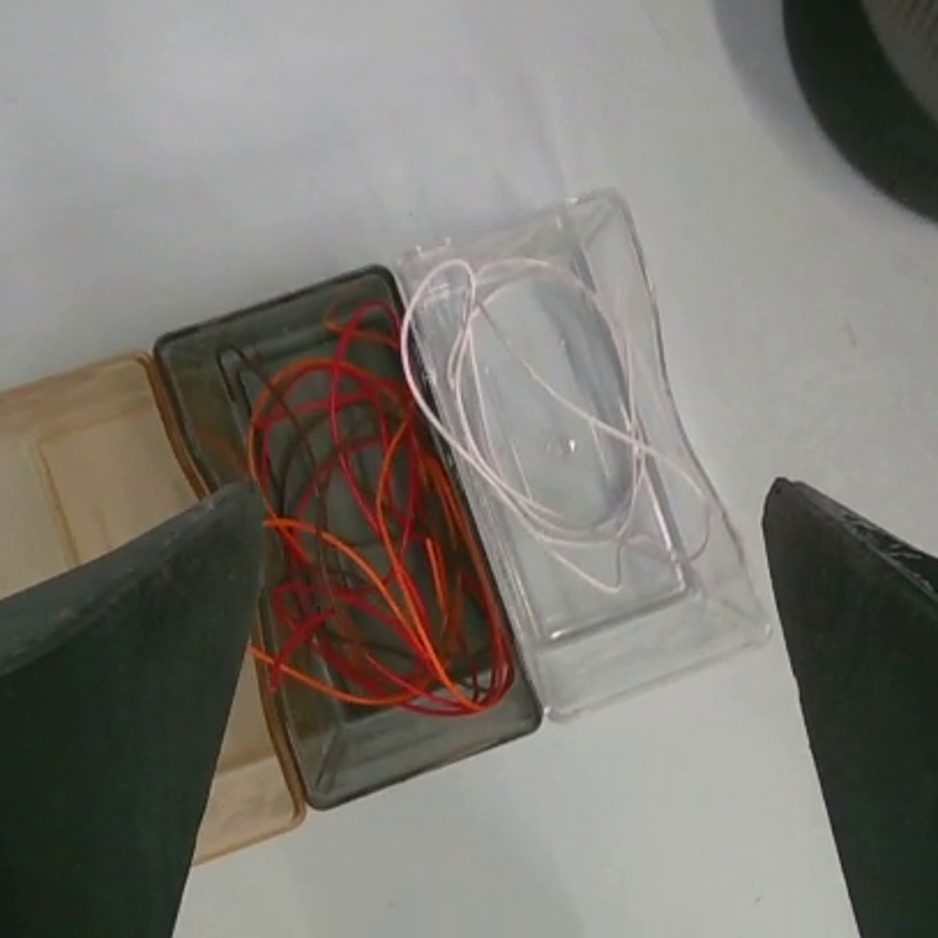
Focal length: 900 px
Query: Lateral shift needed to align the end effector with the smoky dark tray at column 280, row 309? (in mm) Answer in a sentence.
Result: The left-right offset of the smoky dark tray at column 280, row 309 with respect to the end effector is 78 millimetres to the left.
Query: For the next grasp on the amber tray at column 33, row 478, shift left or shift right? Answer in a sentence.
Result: To reach the amber tray at column 33, row 478, the hand has to go left.
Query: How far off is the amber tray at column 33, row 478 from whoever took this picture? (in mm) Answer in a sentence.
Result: In this image, the depth of the amber tray at column 33, row 478 is roughly 322 millimetres.
